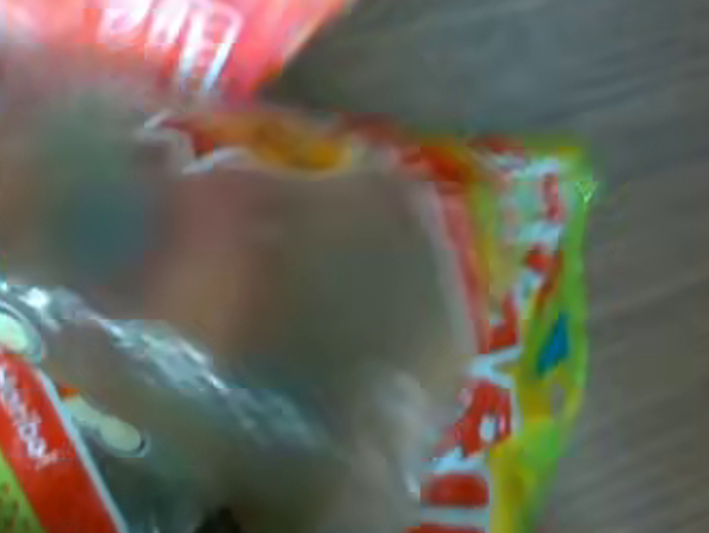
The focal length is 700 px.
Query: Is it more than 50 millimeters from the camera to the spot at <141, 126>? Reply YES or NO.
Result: YES
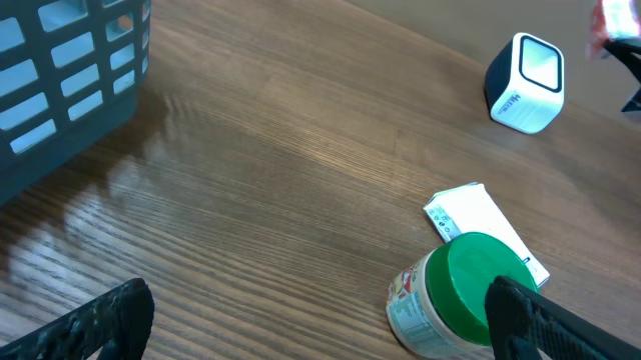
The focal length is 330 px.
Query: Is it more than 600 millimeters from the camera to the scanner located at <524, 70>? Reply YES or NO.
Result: NO
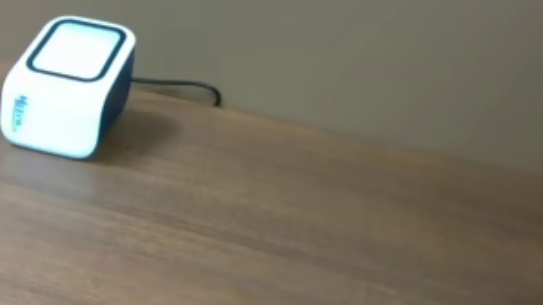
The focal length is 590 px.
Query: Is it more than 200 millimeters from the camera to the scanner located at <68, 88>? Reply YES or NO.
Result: YES
